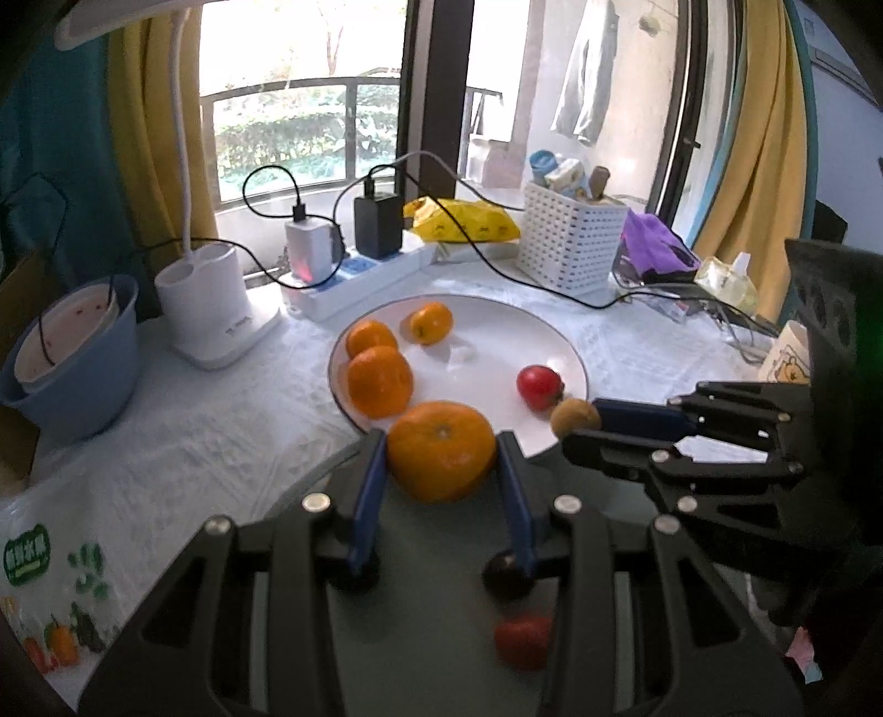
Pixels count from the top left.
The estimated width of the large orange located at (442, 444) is 36 millimeters.
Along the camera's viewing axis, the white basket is 326 millimeters out.
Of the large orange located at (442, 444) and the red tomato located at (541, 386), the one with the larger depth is the red tomato.
